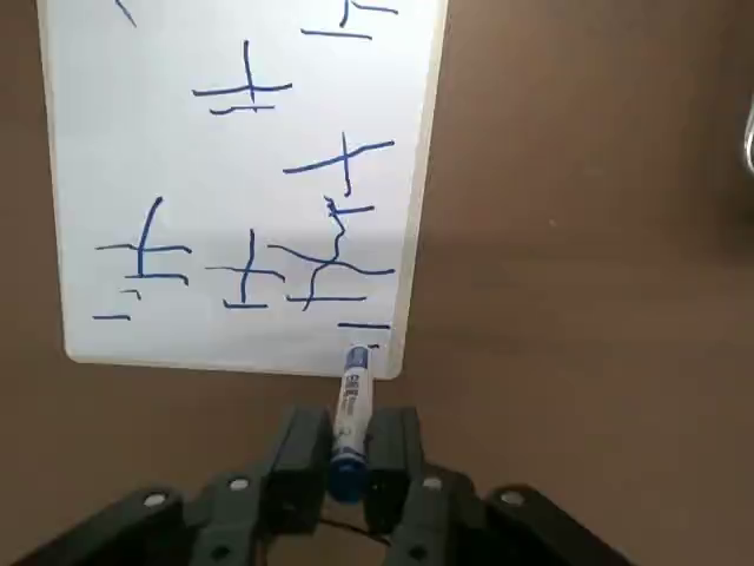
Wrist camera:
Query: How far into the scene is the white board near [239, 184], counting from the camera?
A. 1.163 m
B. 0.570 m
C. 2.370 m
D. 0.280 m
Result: D
